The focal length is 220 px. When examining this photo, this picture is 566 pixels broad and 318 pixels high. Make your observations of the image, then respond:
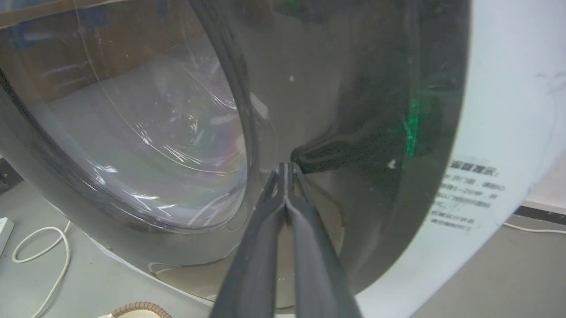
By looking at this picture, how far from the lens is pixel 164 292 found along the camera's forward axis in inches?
19.00

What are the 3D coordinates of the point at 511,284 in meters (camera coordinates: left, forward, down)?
(-0.601, 0.519, 0.333)

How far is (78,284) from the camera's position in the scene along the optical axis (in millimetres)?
496

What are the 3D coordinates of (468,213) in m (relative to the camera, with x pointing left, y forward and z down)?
(-0.101, 0.113, 0.031)

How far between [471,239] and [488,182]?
42 millimetres

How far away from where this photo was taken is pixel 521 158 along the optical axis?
9.1 centimetres

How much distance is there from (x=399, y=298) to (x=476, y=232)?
0.283 feet

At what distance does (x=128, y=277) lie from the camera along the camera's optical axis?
0.51 metres

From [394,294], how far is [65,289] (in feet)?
2.35

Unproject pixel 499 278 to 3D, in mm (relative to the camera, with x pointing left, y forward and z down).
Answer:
(-578, 533, 322)

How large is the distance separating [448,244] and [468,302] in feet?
1.91

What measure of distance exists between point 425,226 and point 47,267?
2.734ft

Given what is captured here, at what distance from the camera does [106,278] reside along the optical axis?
1.676 ft

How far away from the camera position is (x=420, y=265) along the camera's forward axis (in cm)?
14.4

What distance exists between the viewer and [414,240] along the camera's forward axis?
130 millimetres

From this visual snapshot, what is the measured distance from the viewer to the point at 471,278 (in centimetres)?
53.7

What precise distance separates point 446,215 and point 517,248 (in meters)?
0.81

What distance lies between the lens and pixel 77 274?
1.691ft
